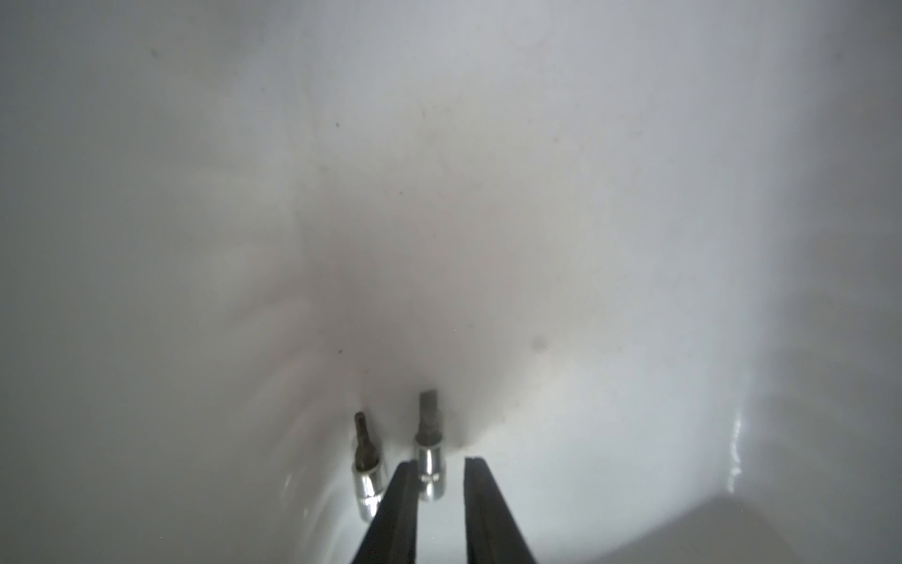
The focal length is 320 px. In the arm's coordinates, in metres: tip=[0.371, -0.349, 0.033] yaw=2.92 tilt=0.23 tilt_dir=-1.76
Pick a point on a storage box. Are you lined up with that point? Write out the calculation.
Storage box: pixel (439, 196)
Spot straight below the gripper: (446, 439)
Offset right in the picture ≈ -0.002 m
Offset up in the picture ≈ 0.073 m
Picture right, in the arm's axes = (cos(yaw), sin(yaw)) = (cos(2.92), sin(2.92)) = (-0.976, 0.220)
Picture up, in the arm's axes = (-sin(yaw), cos(yaw)) = (-0.220, -0.976)
Move = offset right · picture right + offset up · picture up = -0.002 · (-0.976, 0.220) + 0.073 · (-0.220, -0.976) = (-0.014, -0.072) m
New position = tip + move = (0.371, -0.349) + (-0.014, -0.072) = (0.357, -0.421) m
Length of the move = √((-0.014)² + (-0.072)²) = 0.073 m
Lined up (within 0.02 m)? 0.073 ≥ 0.02, so no
